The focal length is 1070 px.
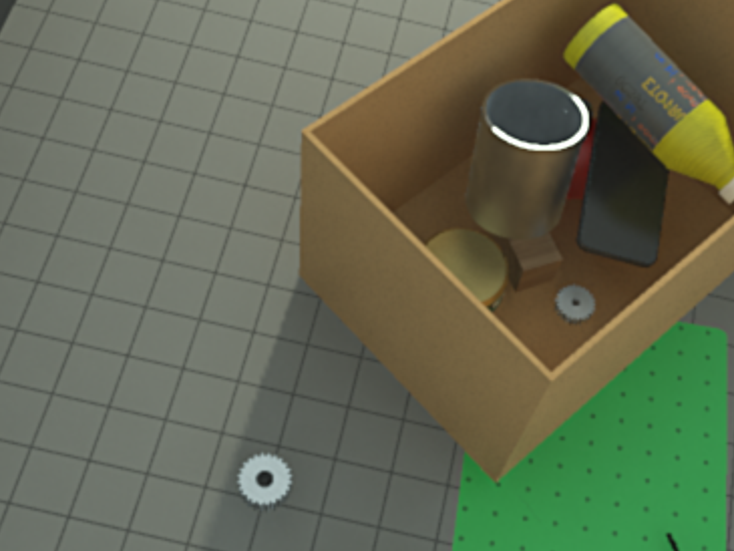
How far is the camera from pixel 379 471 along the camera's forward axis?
0.902m

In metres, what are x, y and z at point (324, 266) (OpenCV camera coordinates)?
(-0.036, -0.007, 0.921)

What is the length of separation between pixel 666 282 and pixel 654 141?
196mm

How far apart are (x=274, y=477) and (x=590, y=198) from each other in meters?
0.370

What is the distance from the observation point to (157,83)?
1081mm

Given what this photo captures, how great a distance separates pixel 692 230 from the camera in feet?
3.401

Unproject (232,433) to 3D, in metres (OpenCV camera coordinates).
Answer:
(-0.114, 0.134, 0.910)

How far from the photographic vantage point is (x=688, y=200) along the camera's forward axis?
1.054 metres

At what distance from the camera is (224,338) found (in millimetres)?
952

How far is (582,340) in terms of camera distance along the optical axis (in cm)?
97.0

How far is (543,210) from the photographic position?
918 mm

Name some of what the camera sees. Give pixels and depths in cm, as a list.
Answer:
- phone (622, 196): 95.9 cm
- gear (256, 475): 87.1 cm

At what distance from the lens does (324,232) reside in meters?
0.875
